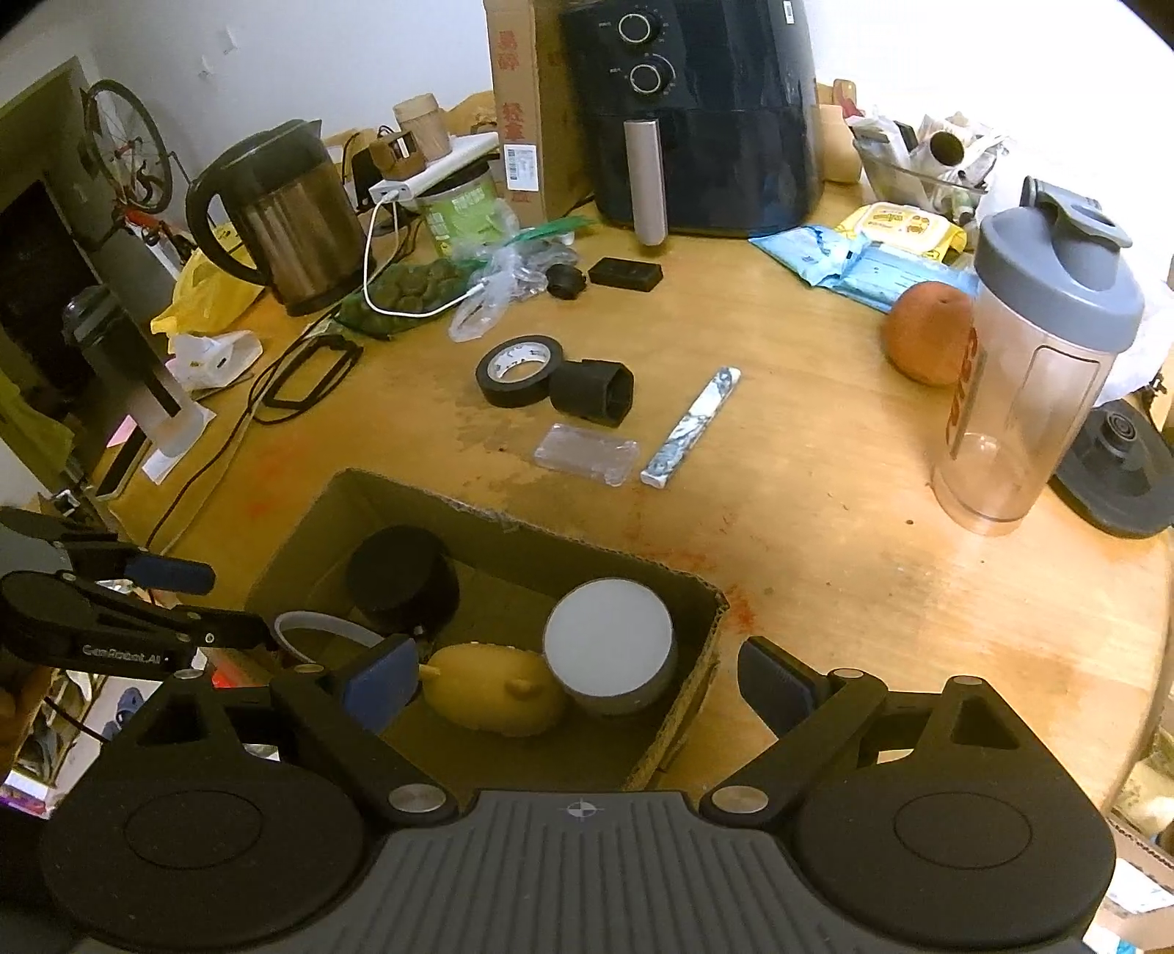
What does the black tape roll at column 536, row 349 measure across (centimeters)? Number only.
7.1
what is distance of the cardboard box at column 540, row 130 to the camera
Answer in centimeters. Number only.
50.0
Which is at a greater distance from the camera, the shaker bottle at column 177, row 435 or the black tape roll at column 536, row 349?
shaker bottle
